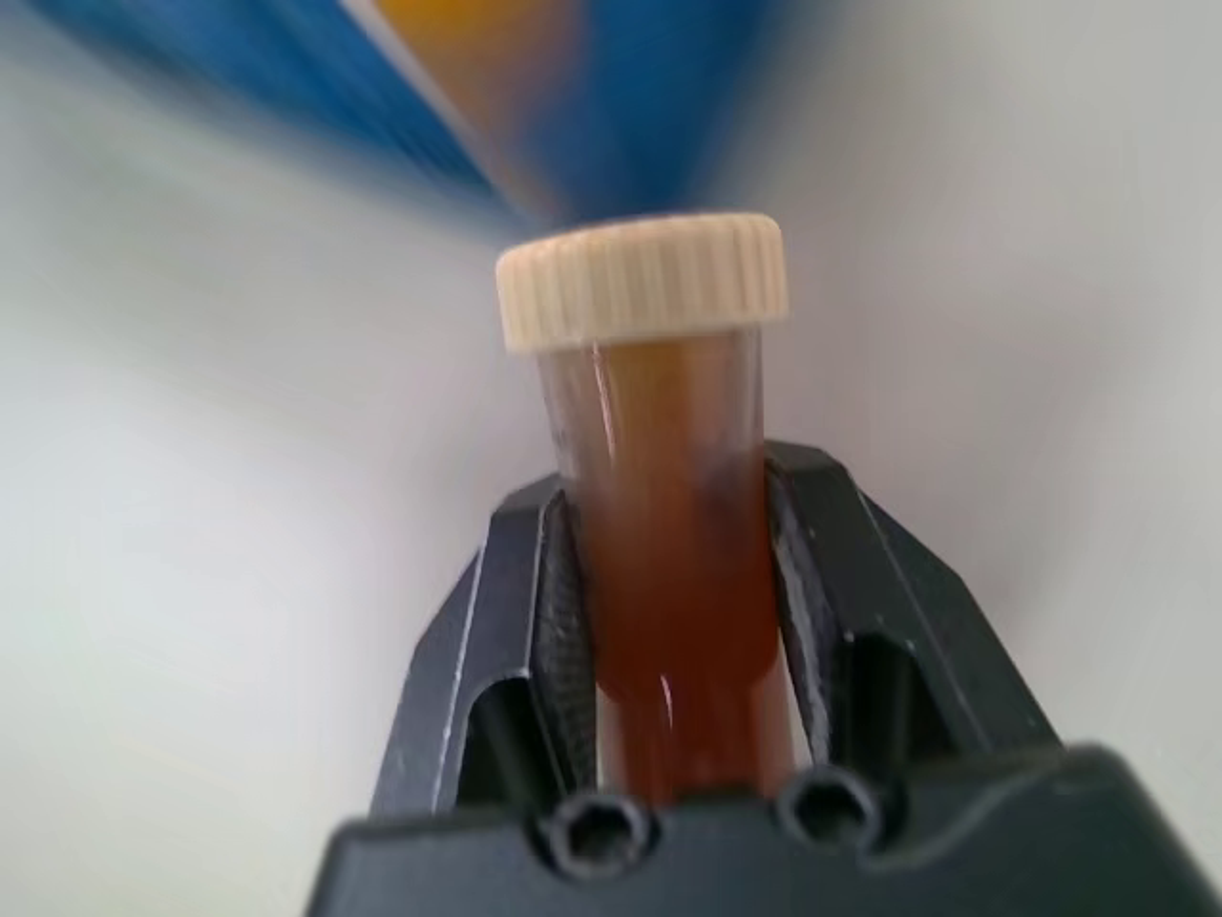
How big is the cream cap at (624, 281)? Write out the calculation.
Physical span ≈ 3.1 cm
Edges: (498, 295), (783, 264)
Apparent span = √((783 − 498)² + (295 − 264)²) = 287 px
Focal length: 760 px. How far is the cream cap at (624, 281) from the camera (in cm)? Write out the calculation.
Distance from the camera = focal length × physical span / apparent span = 760 × 3.1 / 287 = 8.2 cm
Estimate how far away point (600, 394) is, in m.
0.079
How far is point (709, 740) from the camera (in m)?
0.086
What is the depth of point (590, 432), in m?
0.081
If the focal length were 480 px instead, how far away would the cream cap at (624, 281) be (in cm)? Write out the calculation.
Distance from the camera = focal length × physical span / apparent span = 480 × 3.1 / 287 = 5.2 cm
